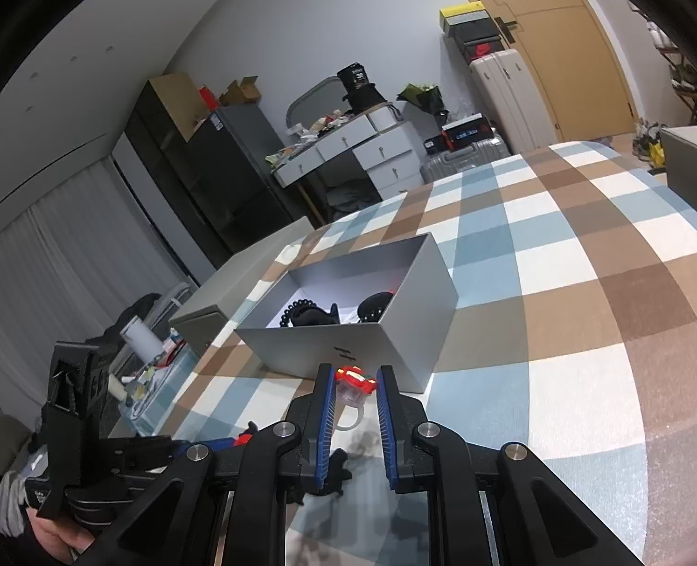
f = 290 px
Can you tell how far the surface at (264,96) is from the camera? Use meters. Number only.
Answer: 1.985
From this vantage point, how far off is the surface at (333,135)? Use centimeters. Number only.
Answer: 159.5
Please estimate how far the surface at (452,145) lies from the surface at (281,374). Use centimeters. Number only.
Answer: 134.0
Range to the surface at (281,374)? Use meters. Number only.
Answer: 0.278
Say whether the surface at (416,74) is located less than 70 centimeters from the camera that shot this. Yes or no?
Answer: No.
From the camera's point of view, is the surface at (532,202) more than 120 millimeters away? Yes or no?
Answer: Yes.
